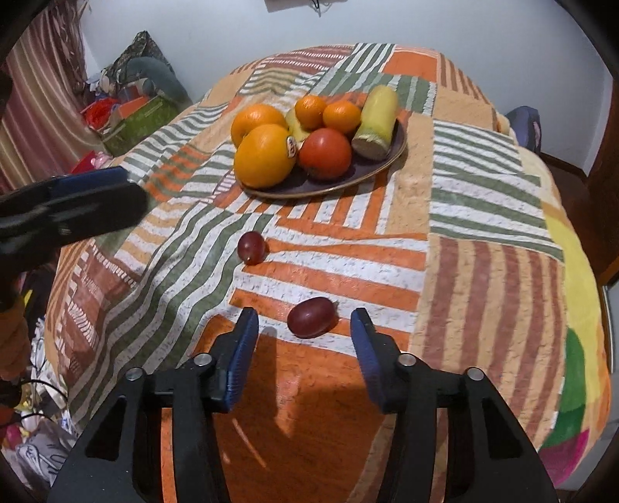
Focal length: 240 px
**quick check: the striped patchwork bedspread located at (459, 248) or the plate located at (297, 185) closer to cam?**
striped patchwork bedspread

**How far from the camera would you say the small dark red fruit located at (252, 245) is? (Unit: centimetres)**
16.1

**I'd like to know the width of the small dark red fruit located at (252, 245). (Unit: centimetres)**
2.1

